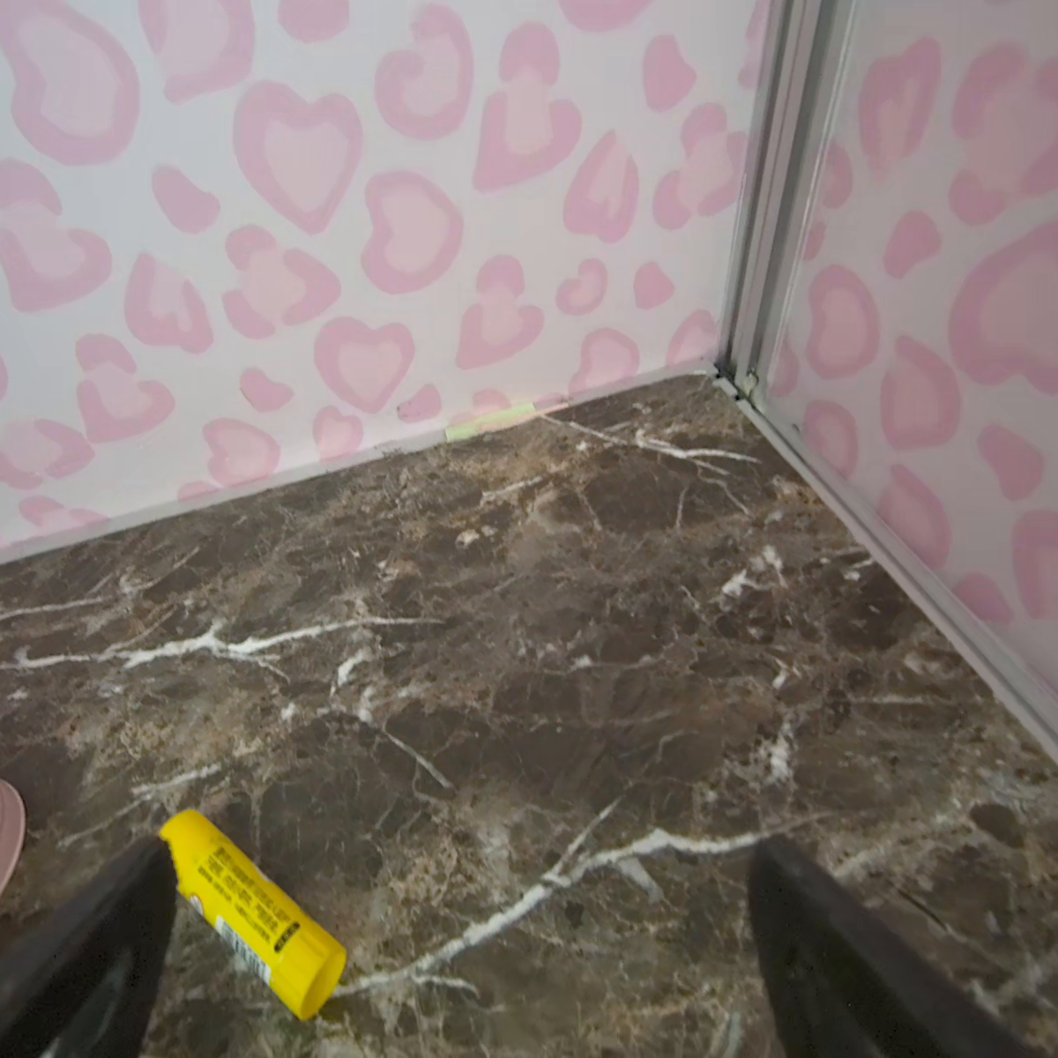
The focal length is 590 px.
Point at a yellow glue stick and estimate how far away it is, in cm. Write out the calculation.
Pixel: (264, 927)
Opposite edges: (164, 825), (331, 993)
Size in the image = sqrt((331 - 164)**2 + (993 - 825)**2) = 237 px
True size ~ 9.9 cm
Distance from the camera = focal length * true size / size in the image = 590 * 9.9 / 237 = 24.6 cm
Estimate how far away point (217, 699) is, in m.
0.336
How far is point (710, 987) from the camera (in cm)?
21.9
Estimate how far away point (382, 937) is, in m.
0.246
